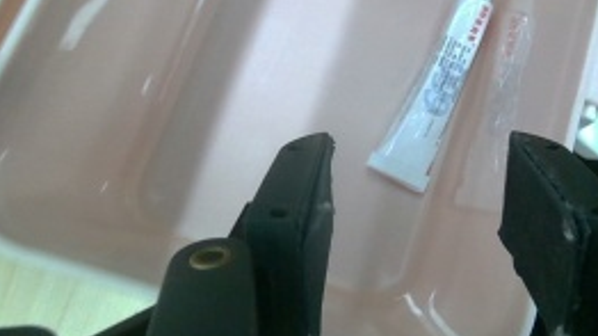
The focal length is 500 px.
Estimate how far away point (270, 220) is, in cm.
7.2
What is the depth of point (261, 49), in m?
0.266
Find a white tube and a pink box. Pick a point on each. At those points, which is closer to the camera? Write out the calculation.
White tube: pixel (434, 78), depth ~ 26.7 cm
Pink box: pixel (117, 97), depth ~ 21.4 cm
Comparison: 21.4 < 26.7
Closer to the camera: pink box
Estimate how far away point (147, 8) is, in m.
0.218
